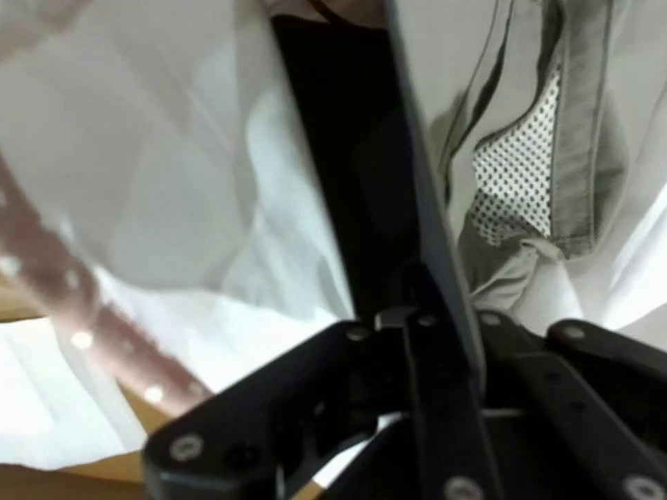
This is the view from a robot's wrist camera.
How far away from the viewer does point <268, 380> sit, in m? 0.103 meters.
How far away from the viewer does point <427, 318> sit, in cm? 12.9 centimeters.
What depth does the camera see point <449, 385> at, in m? 0.094 meters.
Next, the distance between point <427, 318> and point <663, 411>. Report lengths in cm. 5.3 centimeters.
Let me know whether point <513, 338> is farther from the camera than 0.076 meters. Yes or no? Yes.
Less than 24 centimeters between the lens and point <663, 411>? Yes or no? Yes.
